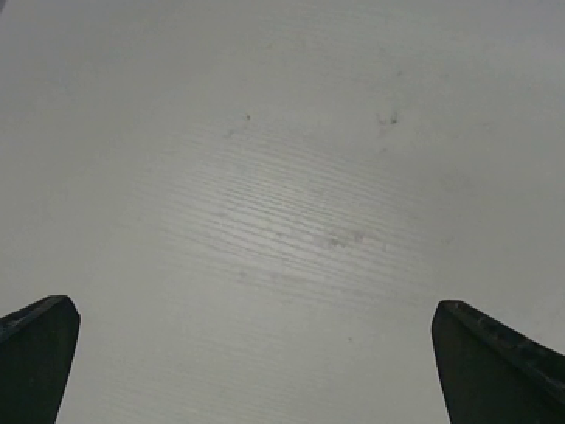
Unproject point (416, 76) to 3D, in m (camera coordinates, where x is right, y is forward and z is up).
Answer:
(0.089, 0.407, 0.089)

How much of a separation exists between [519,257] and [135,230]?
0.238m

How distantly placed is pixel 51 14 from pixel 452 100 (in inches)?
11.15

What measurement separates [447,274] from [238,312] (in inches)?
5.09

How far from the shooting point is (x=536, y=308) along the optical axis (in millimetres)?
360

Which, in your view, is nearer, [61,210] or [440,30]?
[61,210]

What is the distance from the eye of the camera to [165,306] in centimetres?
36.8

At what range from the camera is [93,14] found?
43.0 cm

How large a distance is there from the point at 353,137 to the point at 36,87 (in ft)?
0.713

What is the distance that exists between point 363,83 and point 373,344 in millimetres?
171

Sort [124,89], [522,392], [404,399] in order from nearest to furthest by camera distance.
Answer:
1. [522,392]
2. [404,399]
3. [124,89]

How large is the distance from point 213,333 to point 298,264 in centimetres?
6.6

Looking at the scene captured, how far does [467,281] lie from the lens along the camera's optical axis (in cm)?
36.6

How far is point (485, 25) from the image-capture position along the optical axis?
1.366 feet

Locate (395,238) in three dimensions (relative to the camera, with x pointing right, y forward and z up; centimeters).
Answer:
(6.9, 37.6, -1.7)

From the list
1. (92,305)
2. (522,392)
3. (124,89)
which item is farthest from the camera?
(124,89)

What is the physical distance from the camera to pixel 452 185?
384 millimetres

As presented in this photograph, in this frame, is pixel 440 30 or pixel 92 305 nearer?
pixel 92 305

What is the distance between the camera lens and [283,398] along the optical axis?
0.350 m

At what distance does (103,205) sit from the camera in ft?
1.273

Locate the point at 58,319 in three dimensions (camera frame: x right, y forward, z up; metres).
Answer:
(-0.051, 0.136, -0.024)

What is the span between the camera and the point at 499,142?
0.391 m

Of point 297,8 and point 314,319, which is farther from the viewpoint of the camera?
point 297,8
